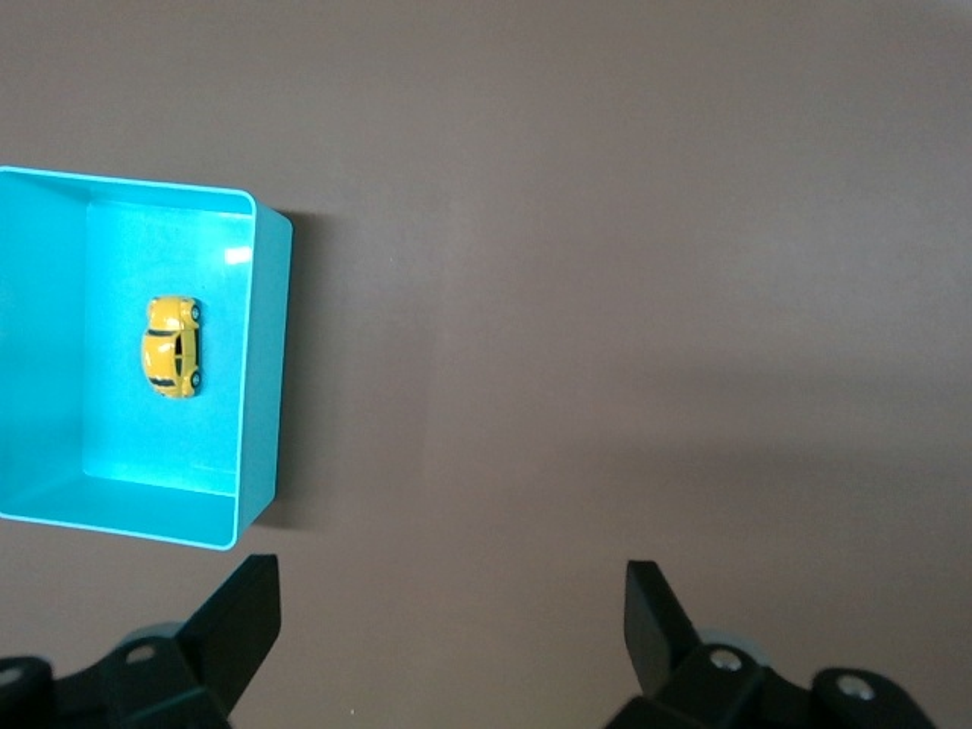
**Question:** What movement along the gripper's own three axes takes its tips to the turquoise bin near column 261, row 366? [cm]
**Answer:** Estimate: 20.3cm left, 3.3cm up and 38.4cm forward.

